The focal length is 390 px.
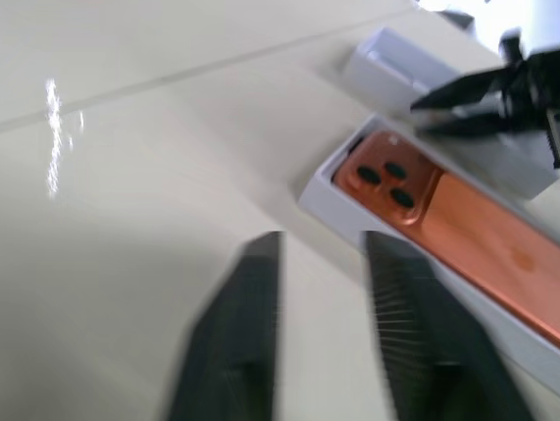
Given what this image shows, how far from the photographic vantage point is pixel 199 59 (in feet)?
0.82

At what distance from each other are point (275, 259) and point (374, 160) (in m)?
0.13

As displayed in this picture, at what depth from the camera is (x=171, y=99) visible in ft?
0.69

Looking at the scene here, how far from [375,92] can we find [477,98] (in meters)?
0.08

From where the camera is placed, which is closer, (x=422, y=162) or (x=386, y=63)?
(x=422, y=162)

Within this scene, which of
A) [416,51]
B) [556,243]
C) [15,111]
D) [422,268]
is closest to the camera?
[422,268]

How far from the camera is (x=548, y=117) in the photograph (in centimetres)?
23.0

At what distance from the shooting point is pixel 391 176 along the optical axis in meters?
0.20

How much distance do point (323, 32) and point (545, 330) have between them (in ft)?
1.01

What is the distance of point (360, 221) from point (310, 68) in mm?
170

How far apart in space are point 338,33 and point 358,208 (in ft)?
0.87

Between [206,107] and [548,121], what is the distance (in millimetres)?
207

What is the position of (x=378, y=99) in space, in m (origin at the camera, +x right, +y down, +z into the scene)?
(0.079, -0.090, 0.309)

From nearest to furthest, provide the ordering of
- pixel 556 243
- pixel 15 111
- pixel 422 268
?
1. pixel 422 268
2. pixel 15 111
3. pixel 556 243

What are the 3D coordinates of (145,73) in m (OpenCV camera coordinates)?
(-0.076, -0.078, 0.219)

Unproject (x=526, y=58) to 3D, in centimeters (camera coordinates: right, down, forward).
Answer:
(15.8, -9.8, 24.1)

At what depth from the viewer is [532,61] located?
0.24 m

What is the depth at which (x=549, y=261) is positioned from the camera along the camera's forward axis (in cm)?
20.7

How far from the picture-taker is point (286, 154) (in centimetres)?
21.8

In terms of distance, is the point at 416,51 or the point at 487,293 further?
the point at 416,51

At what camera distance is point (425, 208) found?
0.19 m

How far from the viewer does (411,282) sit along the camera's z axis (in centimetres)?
7.2

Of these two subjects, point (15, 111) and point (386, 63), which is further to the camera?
point (386, 63)
